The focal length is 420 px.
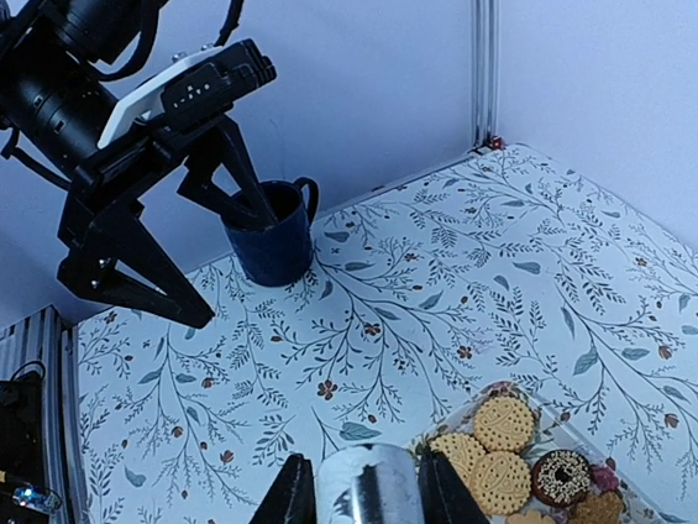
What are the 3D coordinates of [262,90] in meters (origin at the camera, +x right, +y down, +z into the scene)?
(-0.106, -0.206, 0.473)

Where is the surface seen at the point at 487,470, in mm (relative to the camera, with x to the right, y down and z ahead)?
(95, 145, 257)

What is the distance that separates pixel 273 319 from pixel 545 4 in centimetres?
53.5

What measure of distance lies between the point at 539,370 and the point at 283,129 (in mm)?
407

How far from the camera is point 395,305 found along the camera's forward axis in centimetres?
41.6

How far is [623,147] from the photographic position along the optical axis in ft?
1.496

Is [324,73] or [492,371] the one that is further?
[324,73]

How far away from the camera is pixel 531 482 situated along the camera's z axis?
0.828 feet

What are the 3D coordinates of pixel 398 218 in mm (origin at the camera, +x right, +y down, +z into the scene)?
(62, -55, 521)

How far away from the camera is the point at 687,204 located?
0.396m

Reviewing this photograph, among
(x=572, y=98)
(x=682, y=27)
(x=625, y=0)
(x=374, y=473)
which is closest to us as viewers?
(x=374, y=473)

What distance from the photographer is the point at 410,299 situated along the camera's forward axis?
419mm

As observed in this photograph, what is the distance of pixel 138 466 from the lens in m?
0.311

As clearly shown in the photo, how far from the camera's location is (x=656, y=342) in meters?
0.326

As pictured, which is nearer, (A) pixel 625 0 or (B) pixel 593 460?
(B) pixel 593 460

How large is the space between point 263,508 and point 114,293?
6.76 inches

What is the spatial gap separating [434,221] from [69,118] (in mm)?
412

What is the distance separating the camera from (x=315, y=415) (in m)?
0.337

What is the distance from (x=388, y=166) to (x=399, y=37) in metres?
0.196

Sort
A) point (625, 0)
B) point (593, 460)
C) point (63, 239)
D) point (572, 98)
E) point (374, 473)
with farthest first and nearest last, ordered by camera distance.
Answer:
point (572, 98)
point (625, 0)
point (593, 460)
point (63, 239)
point (374, 473)

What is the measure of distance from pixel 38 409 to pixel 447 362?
0.429 m

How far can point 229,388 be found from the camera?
366 mm
